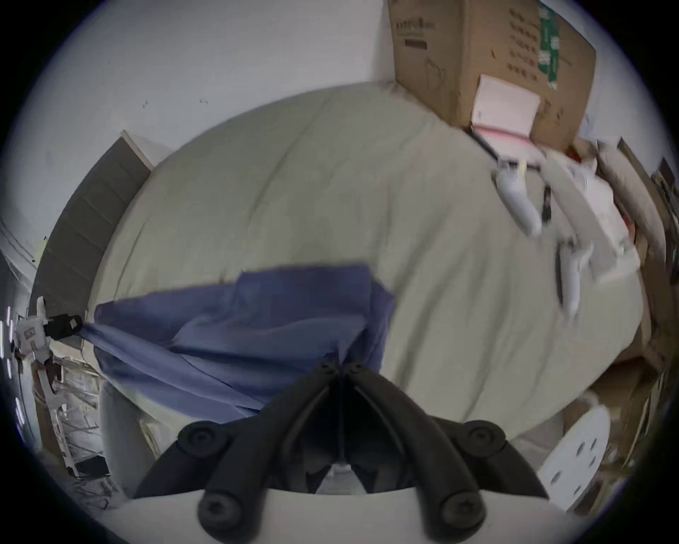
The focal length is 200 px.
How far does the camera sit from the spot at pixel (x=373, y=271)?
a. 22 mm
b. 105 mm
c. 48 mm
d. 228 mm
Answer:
d. 228 mm
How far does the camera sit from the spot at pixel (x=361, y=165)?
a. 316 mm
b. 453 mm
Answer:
a. 316 mm
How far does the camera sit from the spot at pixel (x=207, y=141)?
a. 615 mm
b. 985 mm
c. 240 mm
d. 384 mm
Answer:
a. 615 mm
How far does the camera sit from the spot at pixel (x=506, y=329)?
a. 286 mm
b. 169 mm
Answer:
b. 169 mm
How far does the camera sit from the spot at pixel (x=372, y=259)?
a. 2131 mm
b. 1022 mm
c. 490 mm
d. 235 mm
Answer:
d. 235 mm
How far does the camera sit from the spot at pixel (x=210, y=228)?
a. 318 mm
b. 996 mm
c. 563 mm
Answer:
a. 318 mm
